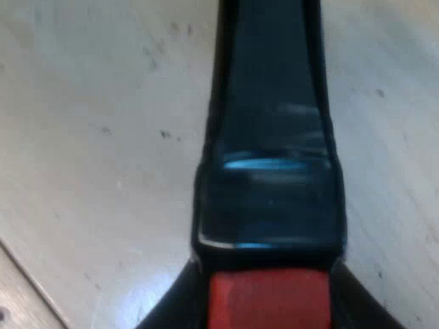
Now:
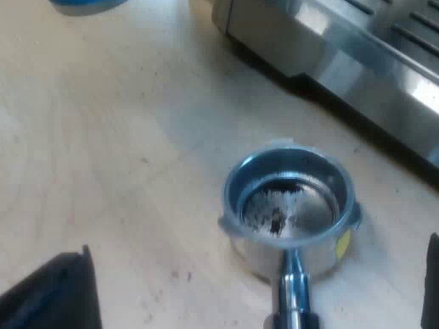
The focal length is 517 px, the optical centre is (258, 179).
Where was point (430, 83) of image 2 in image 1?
out of view
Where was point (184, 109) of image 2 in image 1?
out of view
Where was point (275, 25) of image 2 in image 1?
out of view
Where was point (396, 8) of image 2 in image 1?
out of view
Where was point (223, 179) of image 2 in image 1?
out of view
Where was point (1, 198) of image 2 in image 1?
out of view
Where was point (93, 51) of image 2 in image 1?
out of view
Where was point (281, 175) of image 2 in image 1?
out of view
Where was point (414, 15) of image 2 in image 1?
out of view
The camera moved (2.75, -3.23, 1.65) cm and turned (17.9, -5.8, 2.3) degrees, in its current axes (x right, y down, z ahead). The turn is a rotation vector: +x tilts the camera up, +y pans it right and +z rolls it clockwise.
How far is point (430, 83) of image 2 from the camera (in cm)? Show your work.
Same point in image 1: out of view, so can't triangulate
Depth ≈ 25.1 cm
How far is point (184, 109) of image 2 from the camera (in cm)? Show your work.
Same point in image 1: out of view, so can't triangulate
Depth ≈ 31.5 cm
